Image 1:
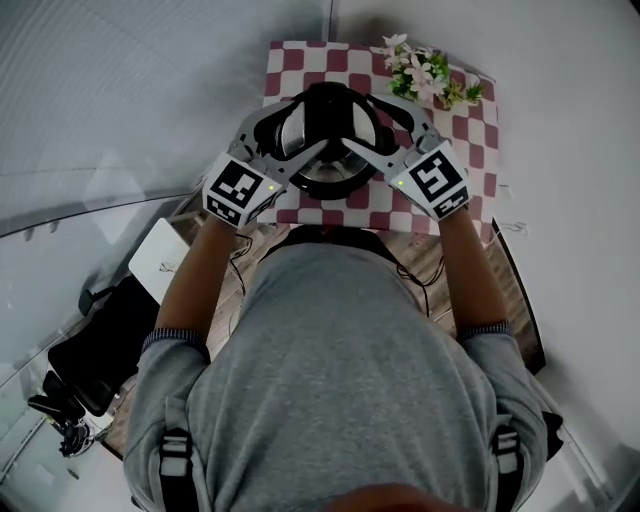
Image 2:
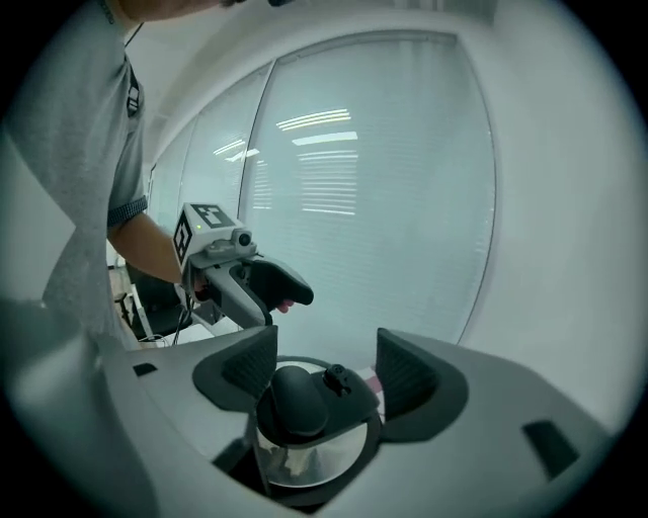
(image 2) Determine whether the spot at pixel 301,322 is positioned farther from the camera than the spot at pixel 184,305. nope
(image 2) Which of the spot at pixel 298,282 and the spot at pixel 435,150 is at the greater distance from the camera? I think the spot at pixel 435,150.
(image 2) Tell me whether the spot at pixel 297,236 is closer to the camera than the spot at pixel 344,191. nope
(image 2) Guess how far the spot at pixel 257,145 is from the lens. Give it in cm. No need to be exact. Maybe 65 centimeters.
